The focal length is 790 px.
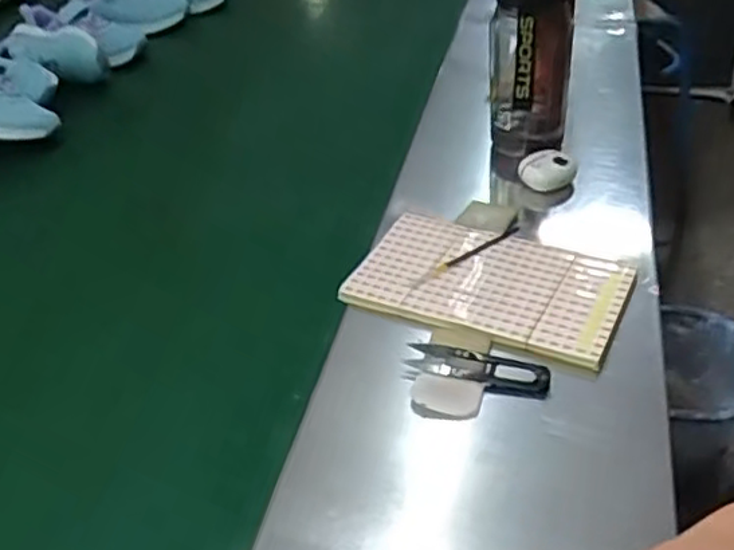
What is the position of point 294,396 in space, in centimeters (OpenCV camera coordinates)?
(-5.4, 9.0, 59.4)

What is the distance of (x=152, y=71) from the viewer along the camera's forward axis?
1132 mm

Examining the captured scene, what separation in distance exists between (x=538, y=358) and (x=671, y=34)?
1489 mm

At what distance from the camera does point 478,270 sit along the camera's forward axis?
2.119ft

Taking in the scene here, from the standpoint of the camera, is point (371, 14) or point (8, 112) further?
point (371, 14)

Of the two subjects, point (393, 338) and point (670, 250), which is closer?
point (393, 338)

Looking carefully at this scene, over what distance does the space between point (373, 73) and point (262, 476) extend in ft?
4.04

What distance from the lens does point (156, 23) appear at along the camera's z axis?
3.940 feet

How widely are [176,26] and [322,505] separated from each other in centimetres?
94.1

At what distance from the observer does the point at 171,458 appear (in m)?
0.55

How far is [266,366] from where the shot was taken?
0.63 metres

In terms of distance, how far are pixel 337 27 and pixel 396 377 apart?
3.783 feet

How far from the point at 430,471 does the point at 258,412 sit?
5.69 inches

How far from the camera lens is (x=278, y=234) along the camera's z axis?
0.84 m

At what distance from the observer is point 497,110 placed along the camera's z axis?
80.4 centimetres

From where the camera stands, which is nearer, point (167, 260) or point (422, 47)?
point (167, 260)

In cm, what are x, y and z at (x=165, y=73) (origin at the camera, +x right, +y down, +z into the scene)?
(-28.7, -28.9, 115.6)

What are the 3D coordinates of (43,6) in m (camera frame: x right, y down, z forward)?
(-0.468, -0.390, 1.183)

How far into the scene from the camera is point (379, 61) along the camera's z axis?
1.61m

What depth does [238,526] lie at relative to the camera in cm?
49.8

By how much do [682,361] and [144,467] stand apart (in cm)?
96.9

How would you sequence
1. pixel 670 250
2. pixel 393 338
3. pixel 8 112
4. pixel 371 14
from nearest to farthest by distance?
pixel 393 338, pixel 8 112, pixel 371 14, pixel 670 250

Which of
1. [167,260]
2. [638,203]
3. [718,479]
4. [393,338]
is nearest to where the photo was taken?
[393,338]
